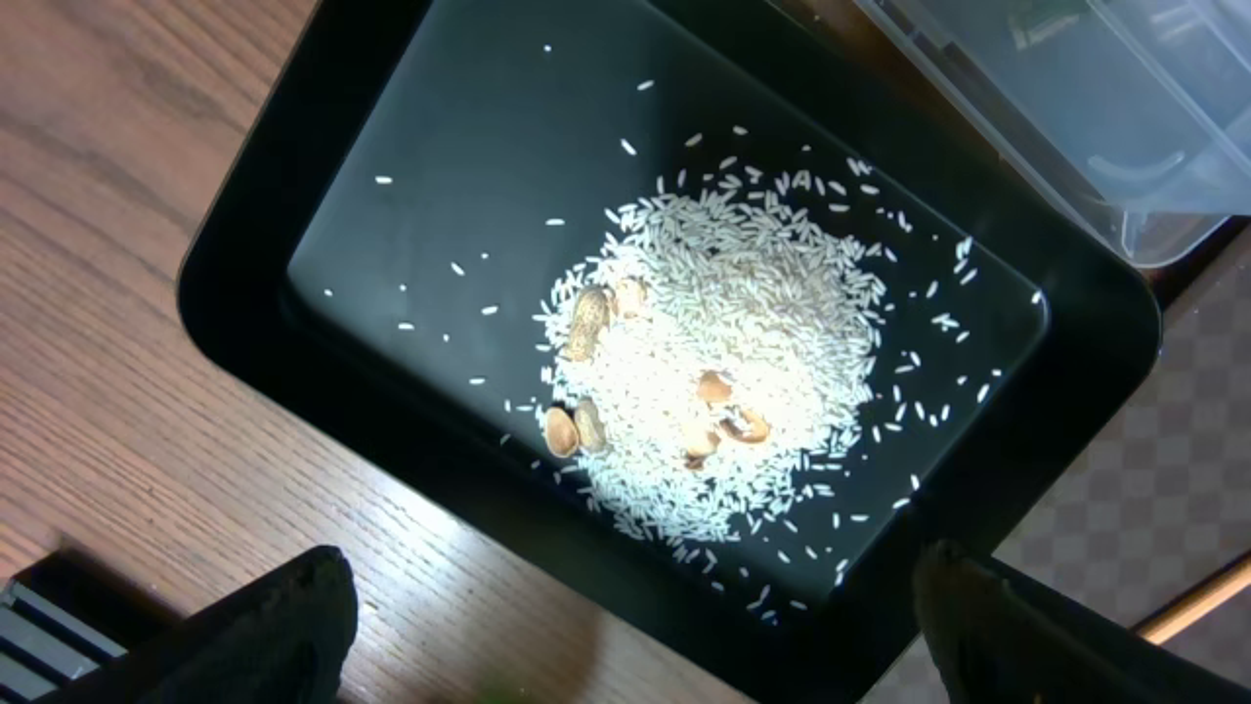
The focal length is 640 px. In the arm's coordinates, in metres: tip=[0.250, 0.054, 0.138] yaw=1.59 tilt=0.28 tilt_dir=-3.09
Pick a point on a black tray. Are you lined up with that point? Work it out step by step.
Black tray: at (501, 118)
Going straight down, the gripper lands at: (630, 374)
Error right in the image ≈ -0.047 m
Error up in the image ≈ 0.092 m
Image right, in the arm's axes = (cos(yaw), sin(yaw)) = (cos(1.59), sin(1.59)) = (-0.019, 1.000)
Image up, in the arm's axes = (-sin(yaw), cos(yaw)) = (-1.000, -0.019)
Move = error right * image right + error up * image up = -0.047 * (-0.019, 1.000) + 0.092 * (-1.000, -0.019) = (-0.091, -0.049) m
New position = tip + move = (0.250, 0.054) + (-0.091, -0.049) = (0.159, 0.005) m
Distance to move = sqrt((-0.091)^2 + (-0.049)^2) = 0.103 m
Lined up (within 0.02 m)? 0.103 >= 0.02, so no
